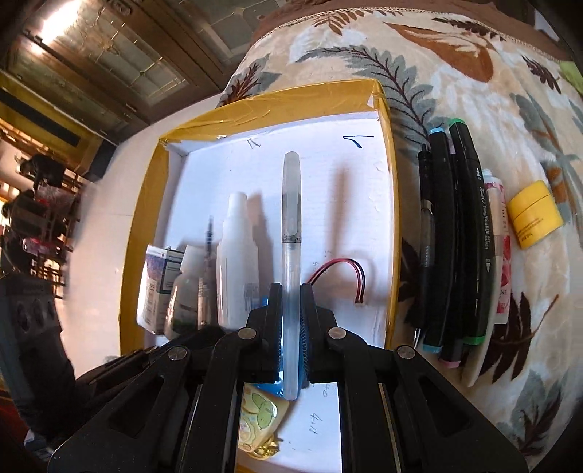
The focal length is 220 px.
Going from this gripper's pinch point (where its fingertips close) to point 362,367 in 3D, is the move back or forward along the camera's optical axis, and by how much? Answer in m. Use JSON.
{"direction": "back", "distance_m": 0.068}

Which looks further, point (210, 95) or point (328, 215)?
point (210, 95)

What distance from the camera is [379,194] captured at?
0.135 m

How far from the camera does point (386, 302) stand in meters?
0.120

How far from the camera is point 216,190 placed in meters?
0.194

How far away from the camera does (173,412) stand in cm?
4.3

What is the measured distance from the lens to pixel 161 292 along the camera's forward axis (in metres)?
0.157

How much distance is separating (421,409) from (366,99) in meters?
0.172

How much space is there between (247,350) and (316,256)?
0.273 feet

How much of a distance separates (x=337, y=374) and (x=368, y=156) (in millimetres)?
135

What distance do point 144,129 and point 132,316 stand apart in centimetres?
202.6

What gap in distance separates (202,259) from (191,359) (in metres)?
0.096

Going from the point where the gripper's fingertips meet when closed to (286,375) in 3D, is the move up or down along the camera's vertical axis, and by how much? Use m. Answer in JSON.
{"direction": "down", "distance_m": 0.040}

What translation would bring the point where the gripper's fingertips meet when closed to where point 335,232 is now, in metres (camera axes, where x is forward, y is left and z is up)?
(0.013, -0.028, 0.041)

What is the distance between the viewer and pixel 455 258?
100 millimetres

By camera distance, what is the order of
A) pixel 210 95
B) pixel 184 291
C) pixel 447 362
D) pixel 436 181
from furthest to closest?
pixel 210 95
pixel 184 291
pixel 436 181
pixel 447 362

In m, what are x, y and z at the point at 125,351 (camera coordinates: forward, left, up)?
(0.161, 0.165, -0.112)

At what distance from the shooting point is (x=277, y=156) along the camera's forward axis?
17.4 cm

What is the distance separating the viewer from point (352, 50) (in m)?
0.168

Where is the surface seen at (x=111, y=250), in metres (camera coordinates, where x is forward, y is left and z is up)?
(1.265, 1.301, -0.078)

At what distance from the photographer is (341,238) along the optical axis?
0.140 metres

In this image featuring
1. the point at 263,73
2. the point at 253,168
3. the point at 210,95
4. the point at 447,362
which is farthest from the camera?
the point at 210,95

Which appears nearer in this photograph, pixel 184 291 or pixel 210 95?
pixel 184 291

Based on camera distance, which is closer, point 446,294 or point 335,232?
point 446,294

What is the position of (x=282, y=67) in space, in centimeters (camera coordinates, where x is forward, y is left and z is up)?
(21.3, 1.0, 20.7)

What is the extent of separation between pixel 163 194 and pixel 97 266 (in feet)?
6.175

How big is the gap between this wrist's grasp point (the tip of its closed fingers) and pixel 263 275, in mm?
34
